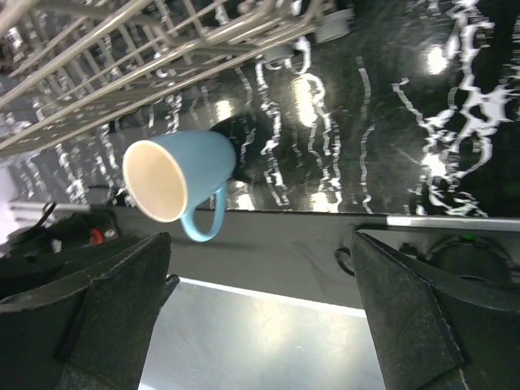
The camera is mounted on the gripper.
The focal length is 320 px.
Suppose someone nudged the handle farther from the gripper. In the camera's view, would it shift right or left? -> left
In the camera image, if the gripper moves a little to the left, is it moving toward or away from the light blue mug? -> toward
